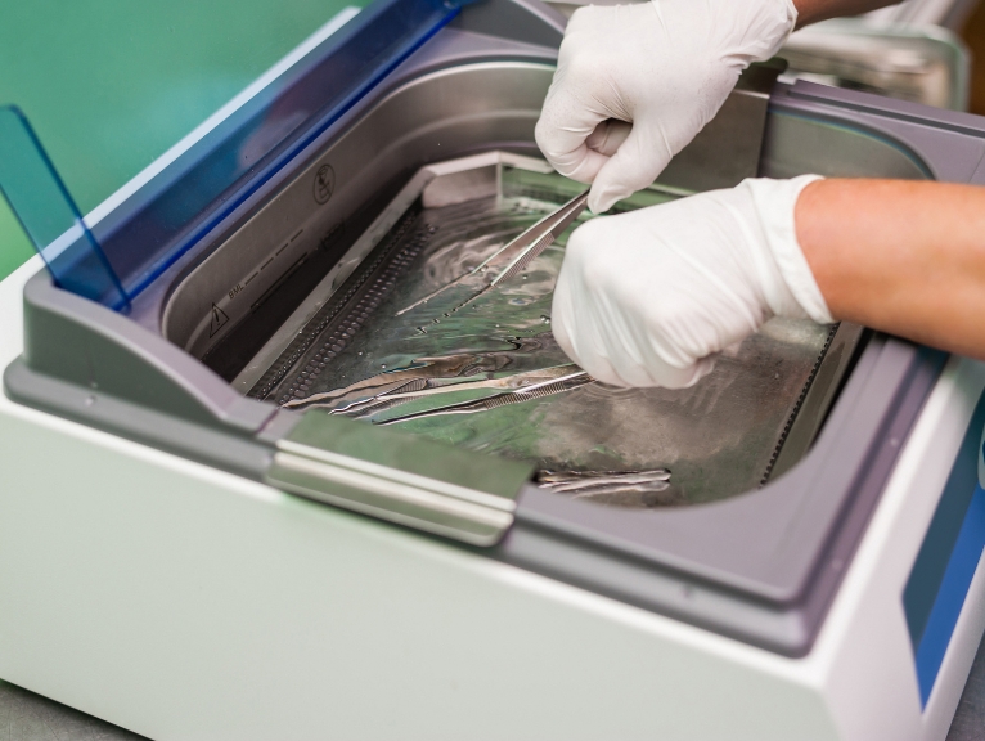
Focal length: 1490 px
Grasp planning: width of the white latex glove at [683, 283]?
7.7 centimeters
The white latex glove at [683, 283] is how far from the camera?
68.4 centimeters
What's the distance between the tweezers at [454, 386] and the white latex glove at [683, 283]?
16.3 centimeters
